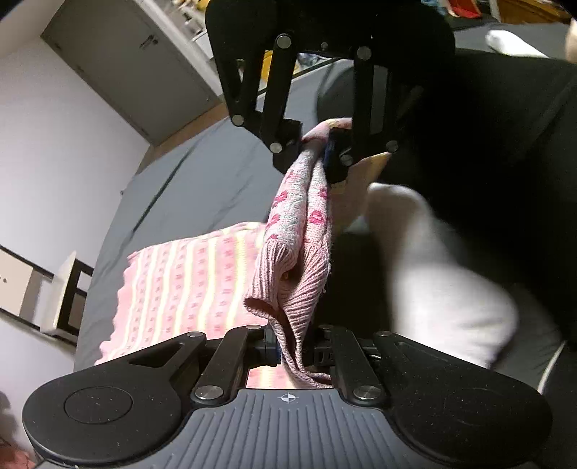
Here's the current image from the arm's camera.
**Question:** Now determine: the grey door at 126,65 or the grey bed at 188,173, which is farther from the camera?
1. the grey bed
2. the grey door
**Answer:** 2. the grey door

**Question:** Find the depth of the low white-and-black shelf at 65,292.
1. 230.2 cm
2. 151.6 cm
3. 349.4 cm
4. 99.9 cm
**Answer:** 4. 99.9 cm

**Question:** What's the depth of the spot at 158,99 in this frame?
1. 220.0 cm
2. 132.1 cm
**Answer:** 1. 220.0 cm

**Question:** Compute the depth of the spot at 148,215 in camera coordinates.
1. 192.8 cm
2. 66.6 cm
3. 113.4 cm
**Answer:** 2. 66.6 cm

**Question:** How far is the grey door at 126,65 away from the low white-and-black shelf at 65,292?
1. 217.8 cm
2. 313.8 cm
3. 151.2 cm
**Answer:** 1. 217.8 cm

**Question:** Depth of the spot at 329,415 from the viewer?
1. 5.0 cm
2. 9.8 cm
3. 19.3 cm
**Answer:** 1. 5.0 cm

